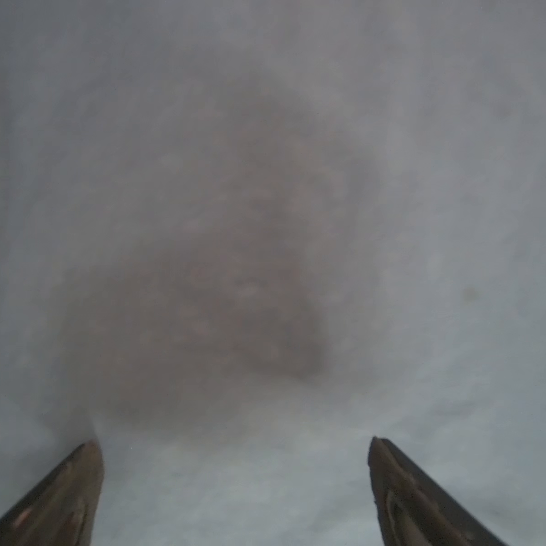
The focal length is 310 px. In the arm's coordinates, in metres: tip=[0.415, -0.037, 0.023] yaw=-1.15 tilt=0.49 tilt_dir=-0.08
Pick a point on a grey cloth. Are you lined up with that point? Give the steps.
Grey cloth: at (237, 235)
Going straight down, the gripper lands at: (222, 436)
Error right in the picture ≈ 0.004 m
Error up in the picture ≈ 0.066 m
Picture right, in the arm's axes = (cos(yaw), sin(yaw)) = (cos(-1.15), sin(-1.15)) = (0.408, -0.913)
Picture up, in the arm's axes = (-sin(yaw), cos(yaw)) = (0.913, 0.408)
Move = error right × picture right + error up × picture up = 0.004 × (0.408, -0.913) + 0.066 × (0.913, 0.408) = (0.062, 0.023) m
New position = tip + move = (0.415, -0.037) + (0.062, 0.023) = (0.477, -0.014) m
Length of the move = √(0.062² + 0.023²) = 0.066 m
Lined up (within 0.02 m)? 0.066 ≥ 0.02, so no
